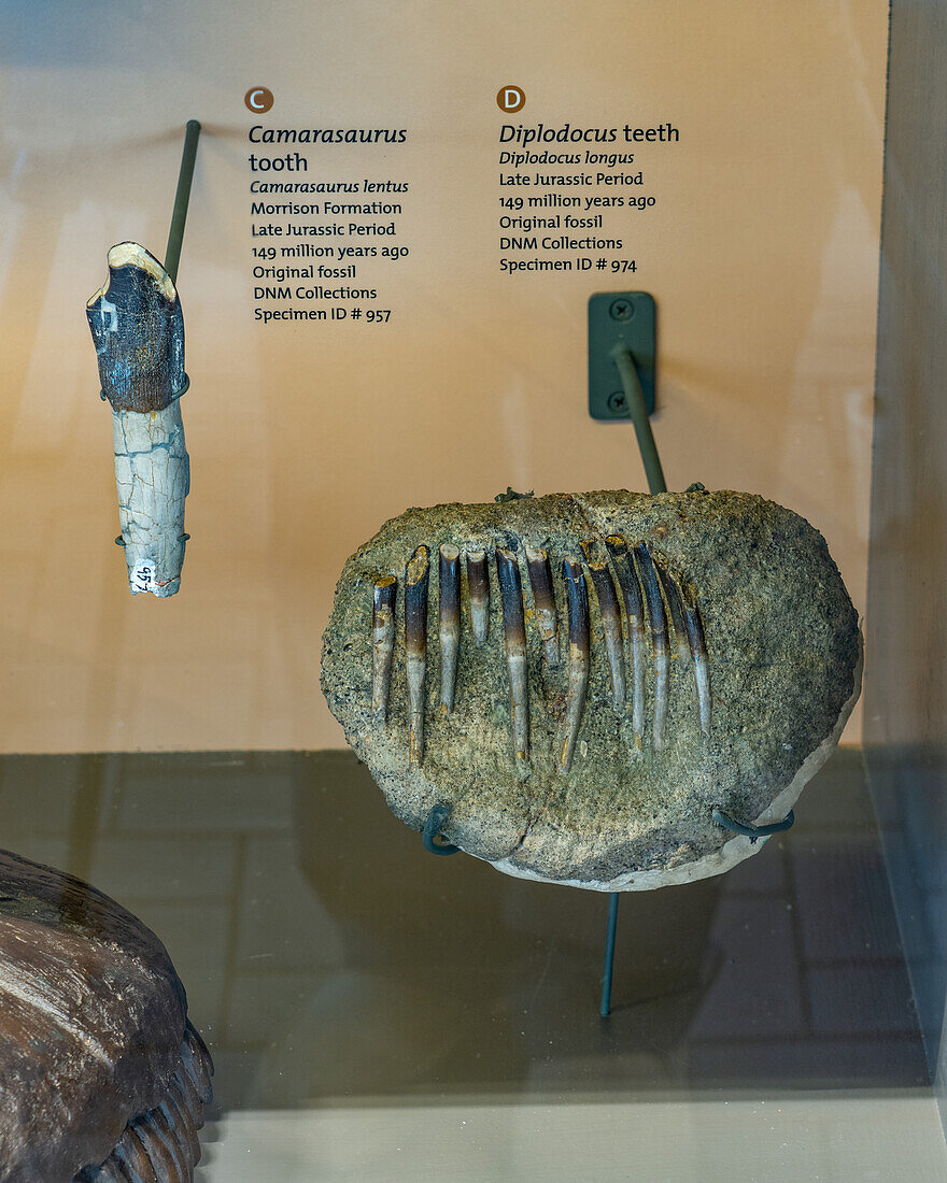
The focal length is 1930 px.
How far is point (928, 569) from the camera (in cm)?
76.9
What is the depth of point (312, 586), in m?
0.760
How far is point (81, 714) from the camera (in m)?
0.756
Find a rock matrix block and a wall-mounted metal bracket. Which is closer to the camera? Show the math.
Rock matrix block: pixel (592, 674), depth: about 67.4 cm
Wall-mounted metal bracket: pixel (627, 332), depth: about 76.5 cm
Depths: 67.4 < 76.5
Closer to the camera: rock matrix block
